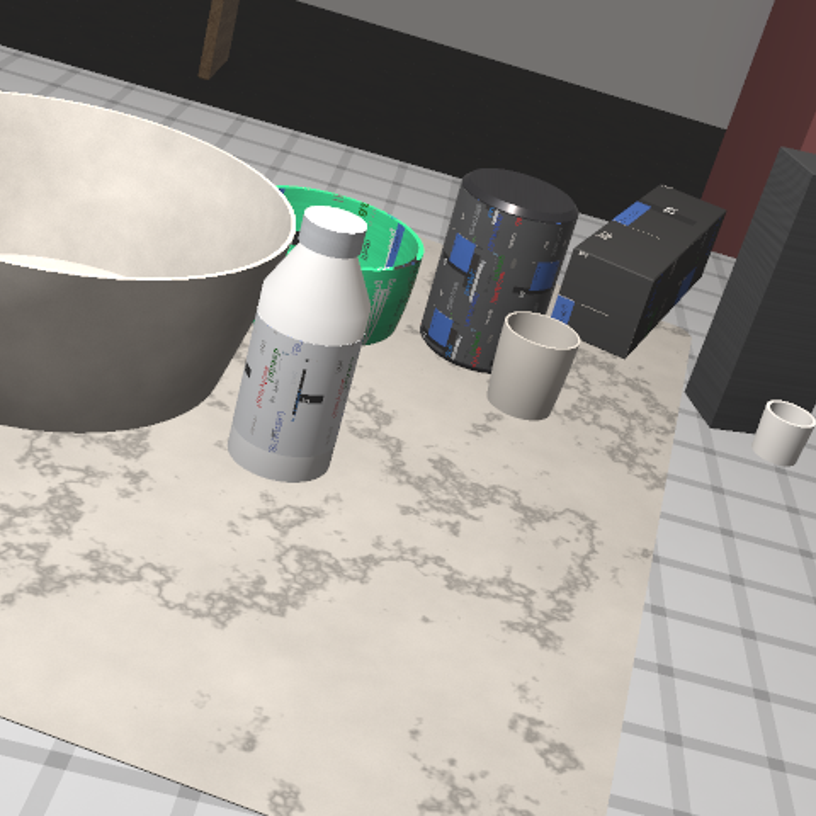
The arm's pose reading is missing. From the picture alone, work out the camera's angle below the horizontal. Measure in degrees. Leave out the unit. 27
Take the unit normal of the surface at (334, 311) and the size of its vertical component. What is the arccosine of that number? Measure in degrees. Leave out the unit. 63
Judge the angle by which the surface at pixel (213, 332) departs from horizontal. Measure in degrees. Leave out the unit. 77
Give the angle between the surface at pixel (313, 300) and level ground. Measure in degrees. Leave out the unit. 63
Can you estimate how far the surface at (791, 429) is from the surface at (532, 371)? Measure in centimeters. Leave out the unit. 17.2
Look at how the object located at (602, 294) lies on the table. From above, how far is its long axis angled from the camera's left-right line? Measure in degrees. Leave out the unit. 64
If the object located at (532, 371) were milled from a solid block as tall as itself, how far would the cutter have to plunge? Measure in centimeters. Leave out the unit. 4.7
